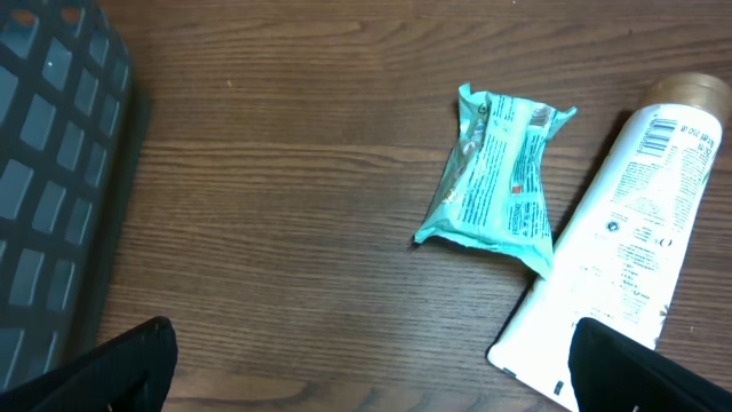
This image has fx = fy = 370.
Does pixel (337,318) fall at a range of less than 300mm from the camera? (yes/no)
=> Yes
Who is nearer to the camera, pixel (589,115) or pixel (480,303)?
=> pixel (480,303)
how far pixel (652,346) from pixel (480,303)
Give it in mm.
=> 88
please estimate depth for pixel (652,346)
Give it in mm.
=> 192
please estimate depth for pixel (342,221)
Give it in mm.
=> 254
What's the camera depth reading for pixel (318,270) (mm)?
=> 243
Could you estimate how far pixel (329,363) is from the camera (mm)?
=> 222
